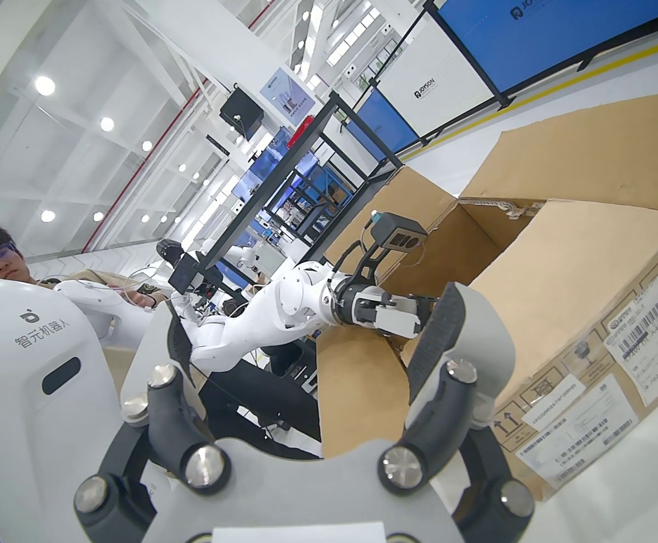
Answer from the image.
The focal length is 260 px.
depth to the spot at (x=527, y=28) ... 1.90 meters
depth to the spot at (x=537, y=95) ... 2.15 meters
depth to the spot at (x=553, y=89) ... 1.99 meters
